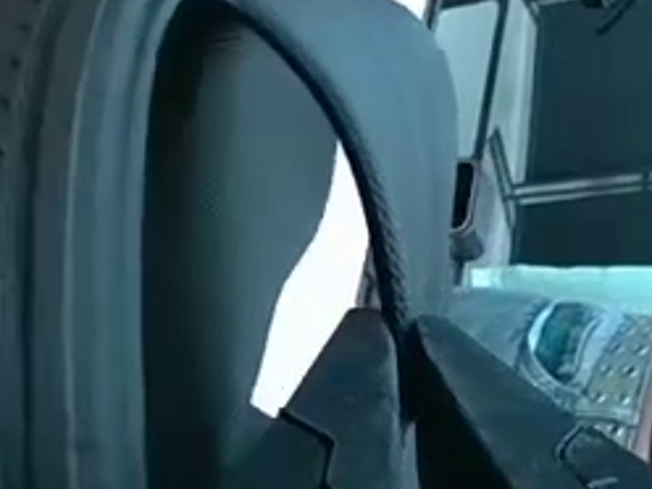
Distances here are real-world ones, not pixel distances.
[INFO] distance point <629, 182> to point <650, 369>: 2.32 m
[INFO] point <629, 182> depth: 2.78 m
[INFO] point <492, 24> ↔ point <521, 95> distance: 0.30 m
